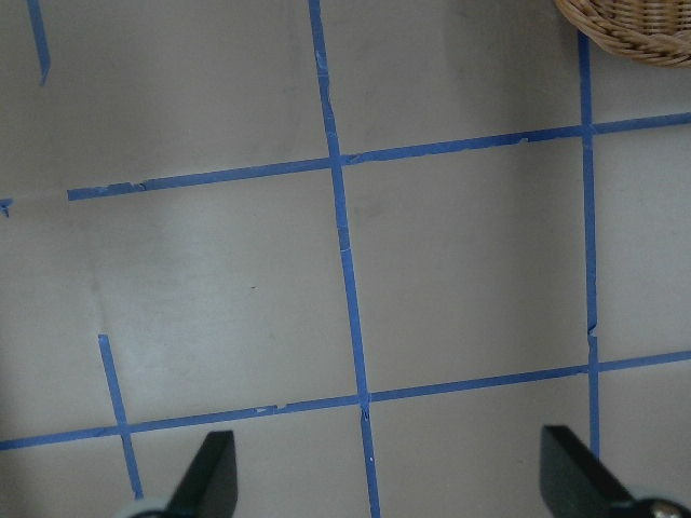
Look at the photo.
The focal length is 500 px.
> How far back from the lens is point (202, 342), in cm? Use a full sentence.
Point (202, 342) has a depth from the camera of 49.3 cm.
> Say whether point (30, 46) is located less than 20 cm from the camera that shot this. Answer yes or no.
no
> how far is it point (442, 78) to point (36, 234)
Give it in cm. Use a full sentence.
From point (442, 78) to point (36, 234) it is 40.1 cm.
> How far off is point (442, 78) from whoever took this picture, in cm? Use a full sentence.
Judging by eye, point (442, 78) is 45.3 cm from the camera.
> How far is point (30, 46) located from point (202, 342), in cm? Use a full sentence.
Measured point to point, point (30, 46) and point (202, 342) are 30.5 cm apart.
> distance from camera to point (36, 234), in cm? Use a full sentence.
From where the picture was taken, point (36, 234) is about 46.6 cm away.
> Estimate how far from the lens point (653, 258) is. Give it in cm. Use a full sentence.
Point (653, 258) has a depth from the camera of 49.4 cm.
